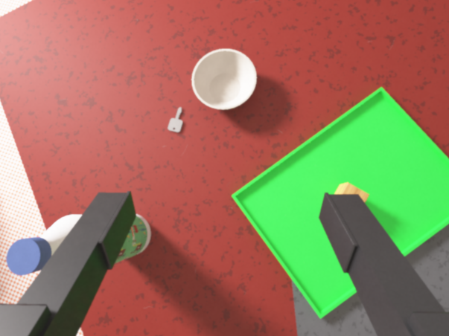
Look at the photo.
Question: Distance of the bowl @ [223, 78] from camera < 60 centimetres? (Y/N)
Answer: Y

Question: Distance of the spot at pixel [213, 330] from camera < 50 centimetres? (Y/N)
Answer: Y

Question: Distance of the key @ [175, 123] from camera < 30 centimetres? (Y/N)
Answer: N

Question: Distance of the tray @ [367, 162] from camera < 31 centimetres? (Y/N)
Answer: N

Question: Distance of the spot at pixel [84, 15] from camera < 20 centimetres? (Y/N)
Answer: N

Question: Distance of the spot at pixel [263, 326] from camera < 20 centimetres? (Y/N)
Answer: N

